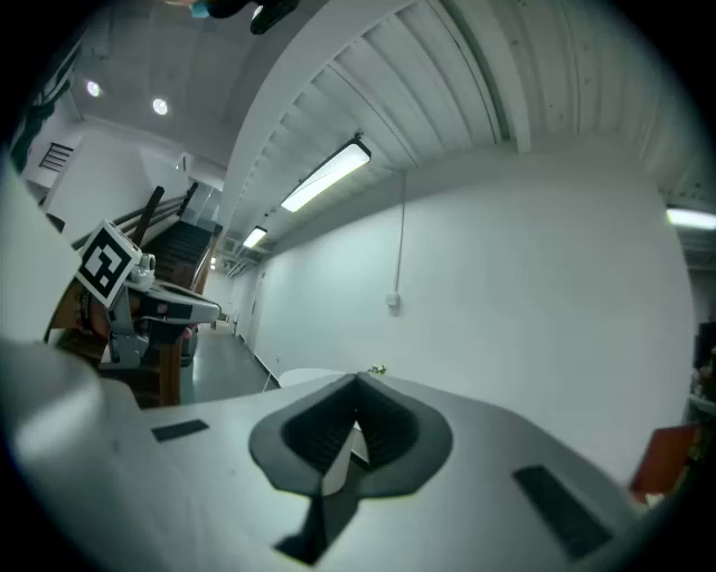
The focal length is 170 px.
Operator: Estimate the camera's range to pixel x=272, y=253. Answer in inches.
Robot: 146.2
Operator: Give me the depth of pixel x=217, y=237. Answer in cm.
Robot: 251.8
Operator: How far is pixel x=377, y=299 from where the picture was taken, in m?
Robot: 1.282
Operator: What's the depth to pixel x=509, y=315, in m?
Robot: 0.676
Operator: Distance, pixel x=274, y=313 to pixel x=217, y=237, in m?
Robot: 1.826
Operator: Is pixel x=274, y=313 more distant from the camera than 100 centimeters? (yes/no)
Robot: yes
